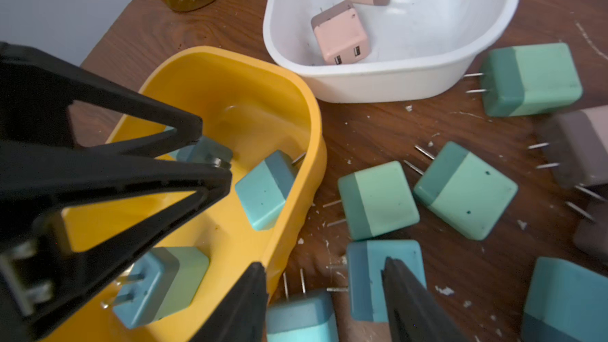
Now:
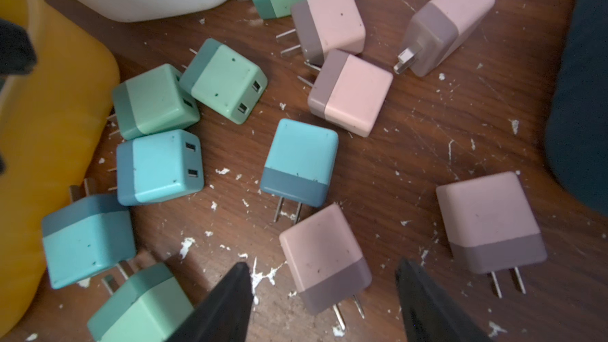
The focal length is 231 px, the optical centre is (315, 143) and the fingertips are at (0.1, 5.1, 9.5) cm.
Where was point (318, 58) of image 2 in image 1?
[602, 184]
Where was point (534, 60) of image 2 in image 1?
out of view
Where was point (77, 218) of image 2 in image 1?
[303, 324]
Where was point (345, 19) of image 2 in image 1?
out of view
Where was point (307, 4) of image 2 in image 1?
[588, 119]
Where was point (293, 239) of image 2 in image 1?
out of view
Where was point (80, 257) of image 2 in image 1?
out of view
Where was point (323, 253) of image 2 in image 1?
out of view
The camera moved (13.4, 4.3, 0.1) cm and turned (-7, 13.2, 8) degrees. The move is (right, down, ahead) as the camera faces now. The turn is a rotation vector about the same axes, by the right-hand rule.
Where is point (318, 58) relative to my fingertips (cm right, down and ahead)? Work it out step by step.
In image 1: (602, 184)
Lens distortion: small
Corrected for the turn = (602, 184) rotated by (7, -13.2, -8) degrees = (495, 121)
Shift in x = 495 - 318 = 177 px
Pixels from centre = 495 - 315 = 180 px
Depth = (focal length * move right - pixels from centre * move ahead) / shift = (231 * 13.4 - 180 * 0.1) / 177 = (3095.4 - 18) / 177 = 3077.4 / 177 = 17.4 cm
Right of the camera ≈ 0.2 cm
Down from the camera ≈ -6.0 cm
Offset = (right, down, depth) - fingertips = (0.2, -6.0, 17.4) - (0.1, 5.1, 9.5) = (0.1, -11.1, 7.9) cm
Between the fingers? no
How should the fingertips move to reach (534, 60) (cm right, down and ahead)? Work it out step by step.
In image 1: out of view, so can't triangulate
Depth ≈ 17.9 cm
Right of the camera ≈ 17.0 cm
Down from the camera ≈ -6.1 cm
Offset = (right, down, depth) - fingertips = (17.0, -6.1, 17.9) - (0.1, 5.1, 9.5) = (16.9, -11.2, 8.4) cm
Between the fingers? no
